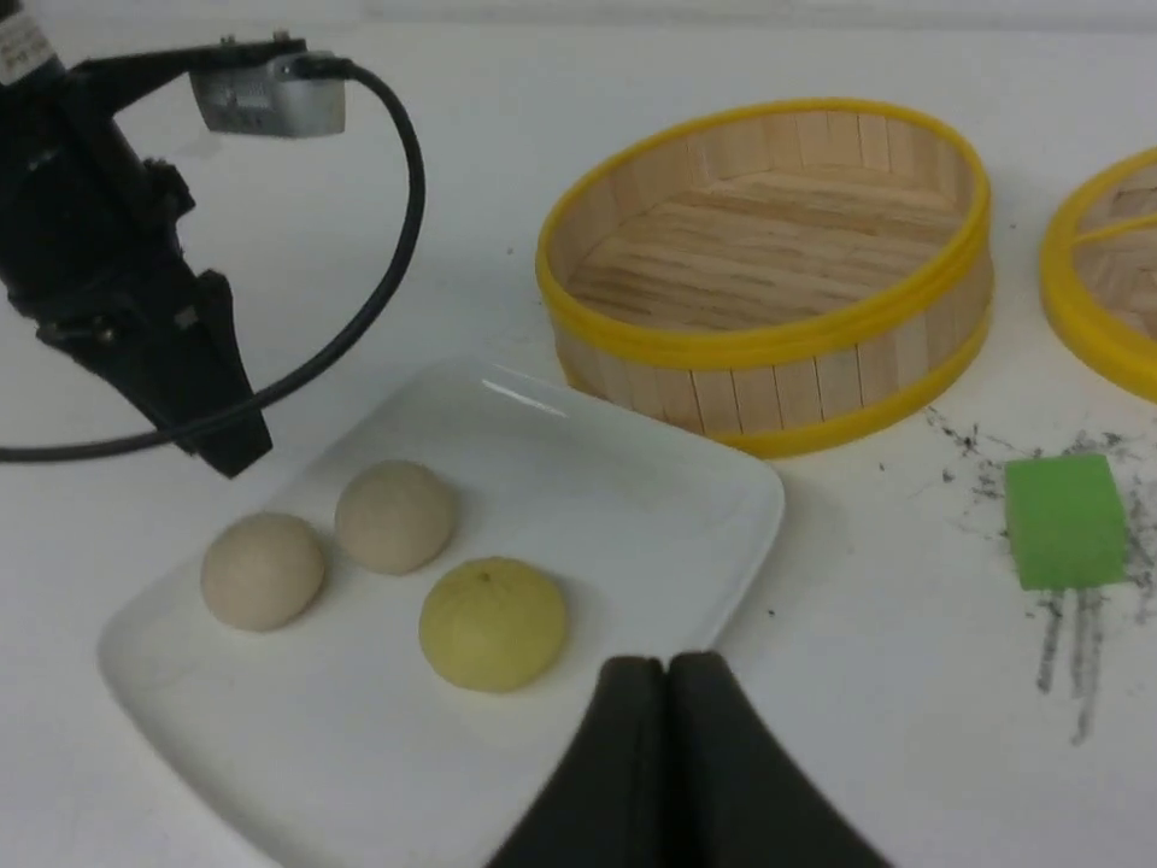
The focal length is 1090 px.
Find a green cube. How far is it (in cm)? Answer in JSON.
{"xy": [1063, 498], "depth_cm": 39.2}
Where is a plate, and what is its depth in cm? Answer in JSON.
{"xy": [368, 767], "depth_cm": 40.9}
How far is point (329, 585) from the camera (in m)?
0.49
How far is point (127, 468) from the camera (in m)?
0.61
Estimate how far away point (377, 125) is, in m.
0.91
